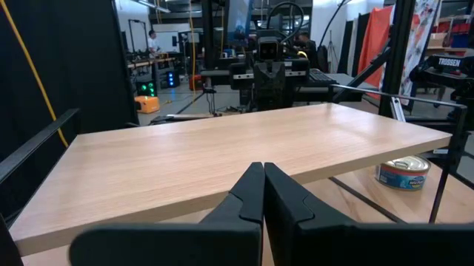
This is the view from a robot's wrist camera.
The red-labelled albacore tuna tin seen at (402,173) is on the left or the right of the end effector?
right
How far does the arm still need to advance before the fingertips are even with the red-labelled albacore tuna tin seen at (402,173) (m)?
0.280 m
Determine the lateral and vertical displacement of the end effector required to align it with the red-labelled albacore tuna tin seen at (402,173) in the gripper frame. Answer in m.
right 0.281 m; down 0.154 m
